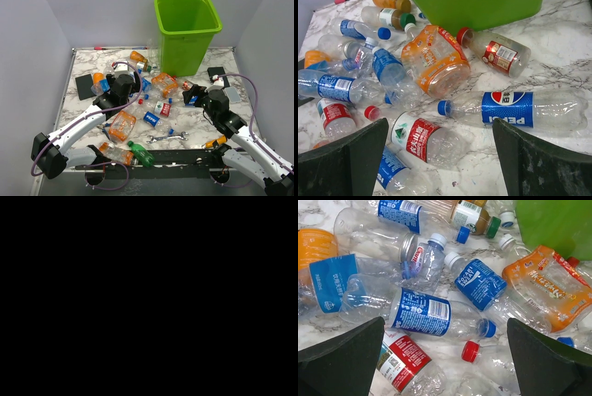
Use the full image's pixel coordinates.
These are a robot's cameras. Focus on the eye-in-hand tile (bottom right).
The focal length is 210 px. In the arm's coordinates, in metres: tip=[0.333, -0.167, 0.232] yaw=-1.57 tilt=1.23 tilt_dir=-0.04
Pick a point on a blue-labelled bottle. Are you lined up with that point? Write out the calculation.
Blue-labelled bottle: pixel (424, 312)
Where the gripper would land if it went straight down: (434, 351)
Offset right in the picture ~ -0.019 m
Offset up in the picture ~ 0.043 m
Picture right, in the arm's axes = (cos(yaw), sin(yaw)) = (cos(-1.57), sin(-1.57)) = (0.001, -1.000)
Picture up, in the arm's axes = (-sin(yaw), cos(yaw)) = (1.000, 0.001)
Move = offset right * picture right + offset up * picture up = -0.019 * (0.001, -1.000) + 0.043 * (1.000, 0.001) = (0.043, 0.019) m
Goal = tip + move = (0.333, -0.167) + (0.043, 0.019) = (0.376, -0.148) m
Length of the move = sqrt(0.043**2 + 0.019**2) = 0.047 m
Lined up (within 0.02 m)? 0.047 >= 0.02, so no
